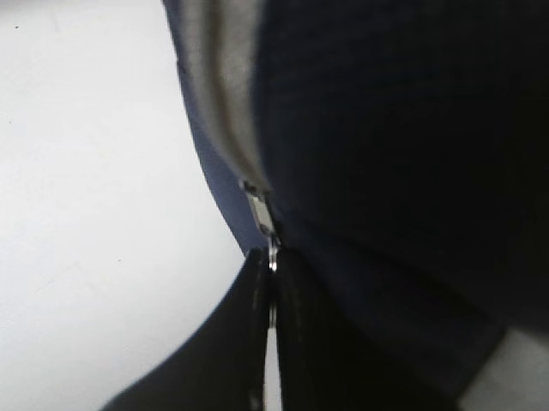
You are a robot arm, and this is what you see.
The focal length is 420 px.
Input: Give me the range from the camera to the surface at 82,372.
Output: Approximately 17.4 cm.
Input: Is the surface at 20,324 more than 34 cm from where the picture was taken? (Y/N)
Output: N
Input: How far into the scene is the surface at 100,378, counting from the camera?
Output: I'd say 17.2 cm.
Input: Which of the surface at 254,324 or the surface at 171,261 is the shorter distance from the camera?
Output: The surface at 254,324, it seems.
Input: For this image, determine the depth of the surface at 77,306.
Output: Its depth is about 19.2 cm.
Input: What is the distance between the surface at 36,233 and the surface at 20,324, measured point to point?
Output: Best guess: 4.9 cm.
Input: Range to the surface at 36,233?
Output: Close to 21.8 cm.
